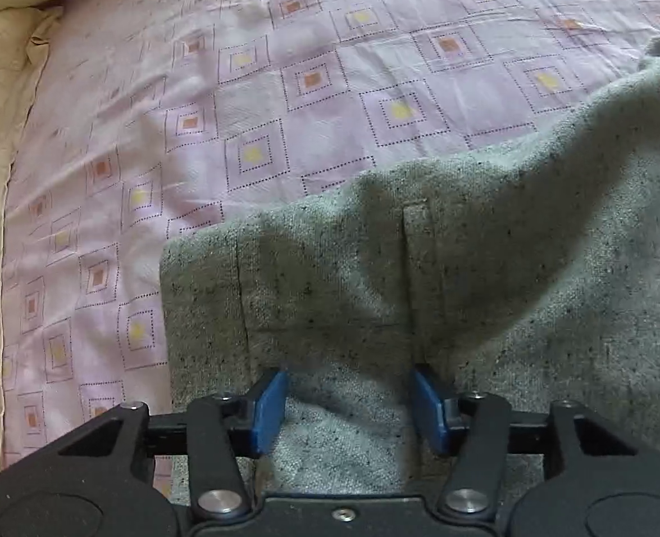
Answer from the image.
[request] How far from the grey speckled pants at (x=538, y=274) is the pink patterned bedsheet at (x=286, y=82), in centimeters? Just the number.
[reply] 18.4
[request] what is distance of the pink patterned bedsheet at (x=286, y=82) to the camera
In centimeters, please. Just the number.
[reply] 23.5
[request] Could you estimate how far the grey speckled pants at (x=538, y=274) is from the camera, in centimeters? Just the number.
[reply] 12.9
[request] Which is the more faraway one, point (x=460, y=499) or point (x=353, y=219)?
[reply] point (x=353, y=219)
